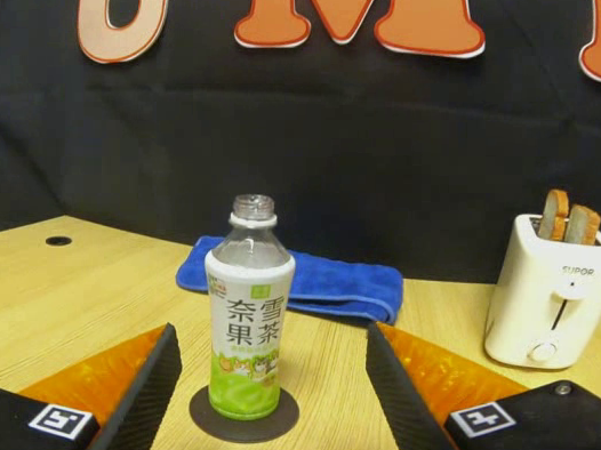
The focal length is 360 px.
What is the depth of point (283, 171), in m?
0.52
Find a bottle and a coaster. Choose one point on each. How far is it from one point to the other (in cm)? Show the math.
Bottle: pixel (249, 314), depth: about 19.5 cm
Coaster: pixel (246, 431), depth: about 20.5 cm
Gap across the image: about 12.2 cm
Depth gap = 20.5 - 19.5 = 1.0 cm
Total distance = sqrt(gap across the image^2 + depth gap^2) = sqrt(12.2^2 + 1.0^2) = 12.2 cm
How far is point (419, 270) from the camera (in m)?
0.49
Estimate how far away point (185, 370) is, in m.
0.28
